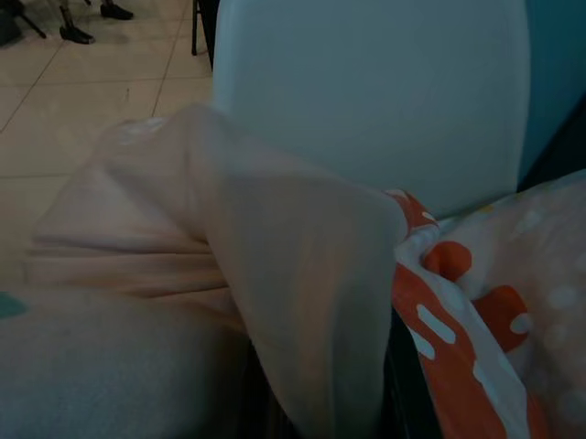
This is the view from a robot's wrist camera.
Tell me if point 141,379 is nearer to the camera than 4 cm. no
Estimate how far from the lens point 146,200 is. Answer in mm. It's about 121 mm away.
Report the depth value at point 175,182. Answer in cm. The camera is 11.8 cm from point 175,182.
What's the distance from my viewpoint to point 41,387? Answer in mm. The camera is 65 mm from point 41,387.
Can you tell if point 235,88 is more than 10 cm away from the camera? yes
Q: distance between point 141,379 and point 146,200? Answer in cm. About 6.7 cm, straight-line.
